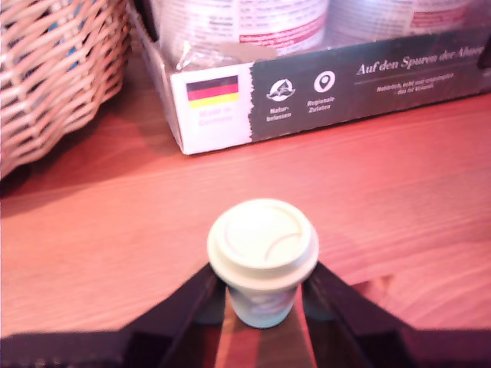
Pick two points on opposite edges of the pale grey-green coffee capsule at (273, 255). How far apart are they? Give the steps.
Actual size ~ 3.0 cm
Edges: (224, 282), (316, 233)
Size in the image = sqrt((316 - 224)**2 + (282 - 233)**2) = 104 px
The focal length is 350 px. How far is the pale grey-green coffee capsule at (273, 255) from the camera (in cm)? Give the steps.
Depth = focal length * actual size / size in the image = 350 * 3.0 / 104 = 10.1 cm
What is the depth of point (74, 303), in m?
0.142
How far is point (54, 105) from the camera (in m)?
0.173
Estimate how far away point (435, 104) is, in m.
0.241
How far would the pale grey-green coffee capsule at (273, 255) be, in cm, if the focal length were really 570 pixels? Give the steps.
Depth = focal length * actual size / size in the image = 570 * 3.0 / 104 = 16.4 cm
